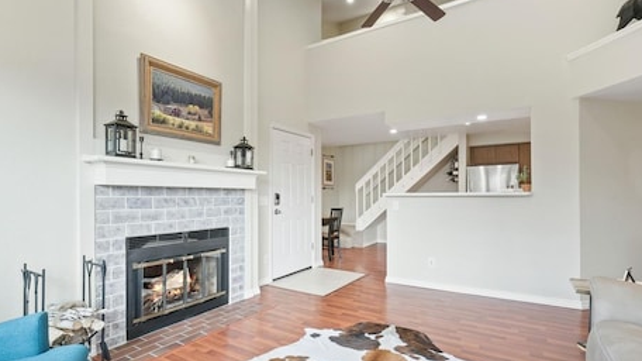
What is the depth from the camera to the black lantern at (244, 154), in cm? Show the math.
Edges: (244, 135), (243, 169)
True size parallel to the image plane ≈ 39.3 cm
Apparent size = √((244 − 243)² + (169 − 135)²) = 34 px
Focal length ≈ 330 px
Distance from the camera = focal length × true size ÷ apparent size = 330 × 39.3 ÷ 34 = 381.4 cm
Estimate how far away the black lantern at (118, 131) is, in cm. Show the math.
Edges: (121, 109), (121, 156)
True size parallel to the image plane ≈ 39.1 cm
Apparent size = 156 − 109 = 47 px
Distance from the camera = focal length × true size ÷ apparent size = 330 × 39.1 ÷ 47 = 274.5 cm
